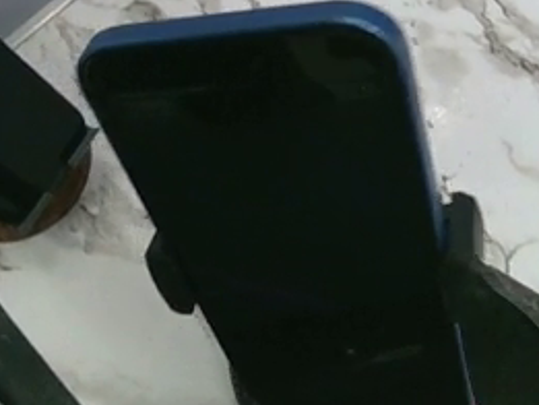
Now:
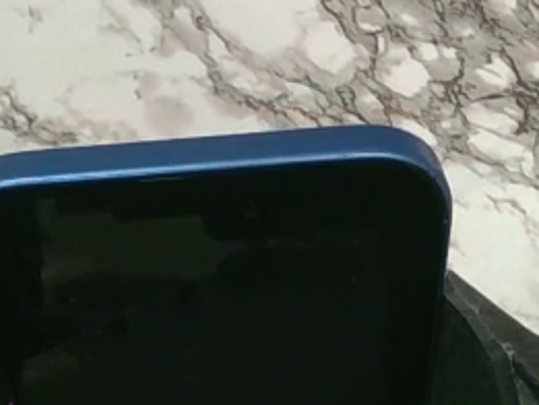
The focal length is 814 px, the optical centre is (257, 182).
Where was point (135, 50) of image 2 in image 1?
[412, 1]
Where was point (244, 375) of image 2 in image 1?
moved
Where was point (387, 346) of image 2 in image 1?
moved
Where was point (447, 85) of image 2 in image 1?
out of view
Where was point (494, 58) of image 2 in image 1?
out of view
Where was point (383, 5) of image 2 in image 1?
out of view
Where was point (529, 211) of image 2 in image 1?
out of view
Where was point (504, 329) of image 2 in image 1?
on the gripper
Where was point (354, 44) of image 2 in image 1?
out of view
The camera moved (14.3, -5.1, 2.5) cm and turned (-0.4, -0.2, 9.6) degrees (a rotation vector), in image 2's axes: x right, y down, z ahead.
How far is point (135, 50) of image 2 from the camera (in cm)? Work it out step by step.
Match in image 1: (412, 1)
Lens distortion: small
With the camera's turn undone = (412, 1) rotated by (0.4, 0.2, -9.6) degrees = (382, -29)
Shift in x = 382 - 135 = 247 px
Pixels from centre = 382 - 257 = 125 px
Depth = (focal length · move right - pixels from centre · move ahead) / shift = (814 · 14.3 - 125 · 2.5) / 247 = (11640.2 - 312.5) / 247 = 11327.7 / 247 = 45.9 cm
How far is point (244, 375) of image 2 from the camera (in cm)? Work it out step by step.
Match in image 1: it moved, so can't triangulate
Estimated depth ≈ 13.1 cm
